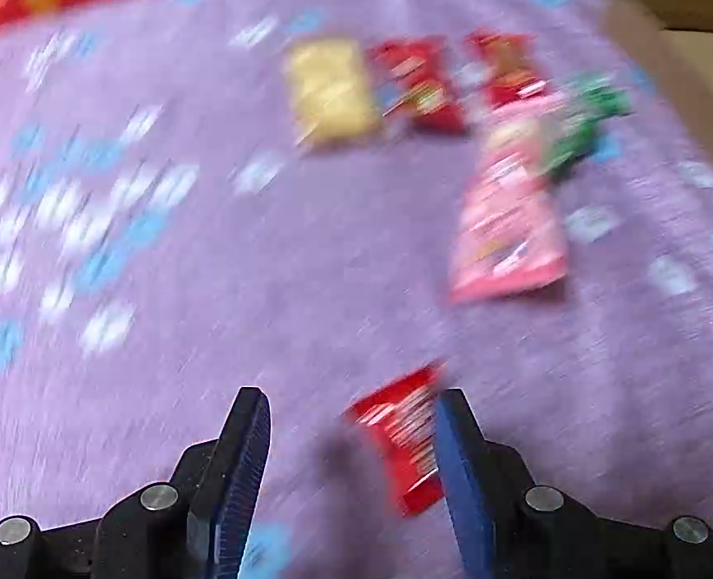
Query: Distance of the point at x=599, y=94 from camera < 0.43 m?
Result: Yes
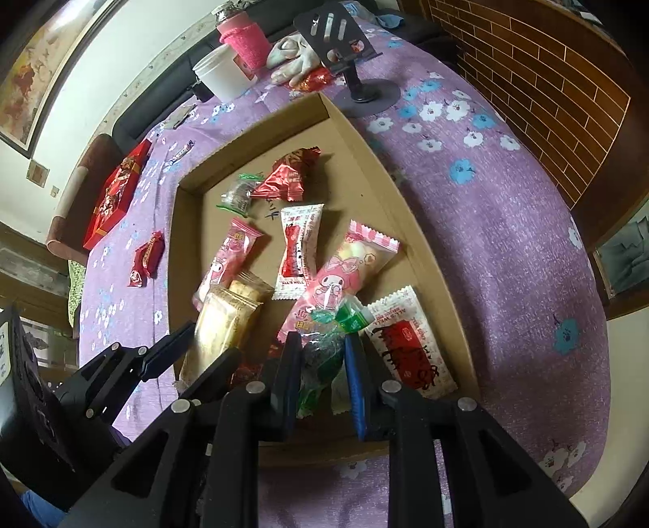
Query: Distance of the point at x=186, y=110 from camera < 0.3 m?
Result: No
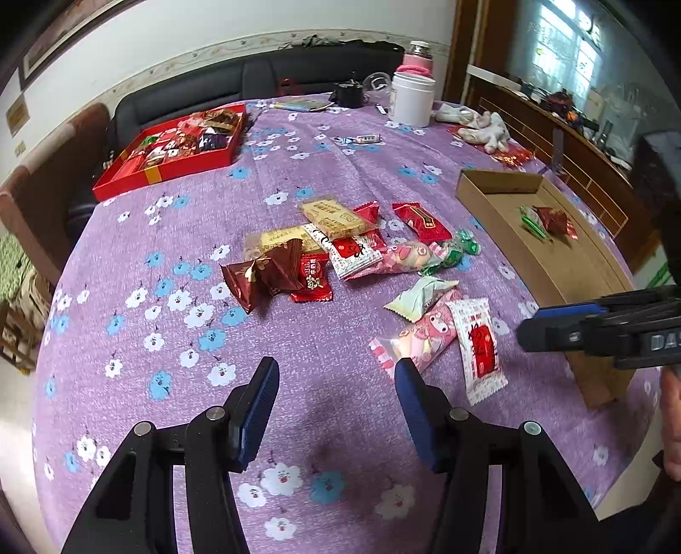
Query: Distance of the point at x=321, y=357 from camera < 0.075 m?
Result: No
